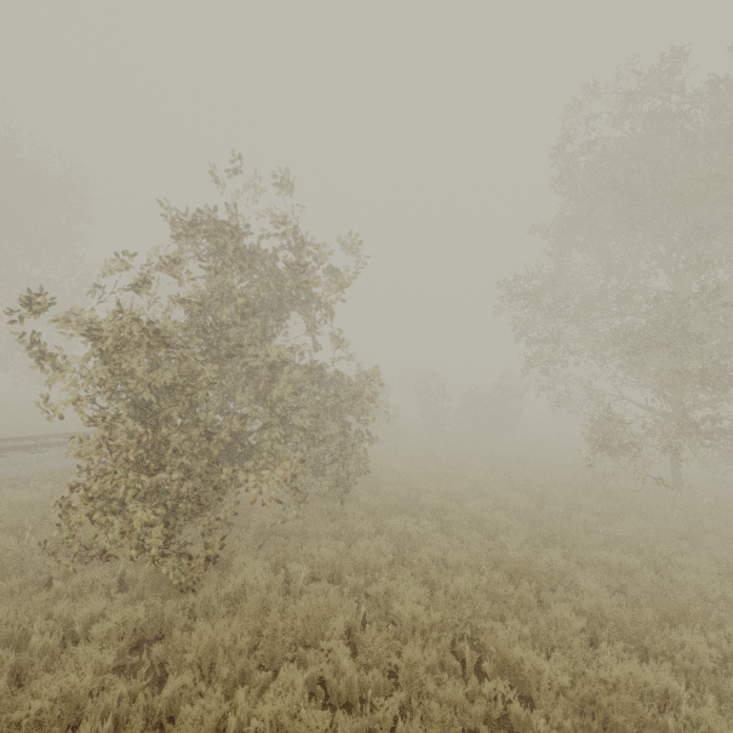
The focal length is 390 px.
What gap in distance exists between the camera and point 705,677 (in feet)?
15.8

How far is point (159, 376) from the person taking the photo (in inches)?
227

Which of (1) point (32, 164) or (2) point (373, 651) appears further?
(1) point (32, 164)

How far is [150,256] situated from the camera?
7.59m

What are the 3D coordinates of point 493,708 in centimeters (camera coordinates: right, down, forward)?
(141, 378, 433)

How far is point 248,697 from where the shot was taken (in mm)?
4168

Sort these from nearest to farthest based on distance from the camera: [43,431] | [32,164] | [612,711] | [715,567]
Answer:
[612,711]
[715,567]
[43,431]
[32,164]

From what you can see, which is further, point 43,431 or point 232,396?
point 43,431

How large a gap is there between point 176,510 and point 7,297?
2359cm

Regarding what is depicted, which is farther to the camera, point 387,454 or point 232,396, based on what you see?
point 387,454

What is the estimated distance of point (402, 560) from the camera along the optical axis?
300 inches

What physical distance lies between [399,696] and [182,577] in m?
3.37

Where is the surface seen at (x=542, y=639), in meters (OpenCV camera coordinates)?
(2.44, 3.79, 5.42)

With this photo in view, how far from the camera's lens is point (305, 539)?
791 centimetres

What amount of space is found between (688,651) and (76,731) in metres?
7.02

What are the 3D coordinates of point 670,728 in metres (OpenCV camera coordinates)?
(3.15, 3.75, 4.05)

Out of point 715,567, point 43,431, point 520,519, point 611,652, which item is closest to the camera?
point 611,652

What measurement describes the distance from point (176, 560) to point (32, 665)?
1.67 meters

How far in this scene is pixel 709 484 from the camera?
15.3 meters

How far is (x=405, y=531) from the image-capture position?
29.4 feet

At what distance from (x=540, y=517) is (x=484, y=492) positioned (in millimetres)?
3352

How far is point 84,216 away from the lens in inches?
1031

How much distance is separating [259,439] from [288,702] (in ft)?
14.1
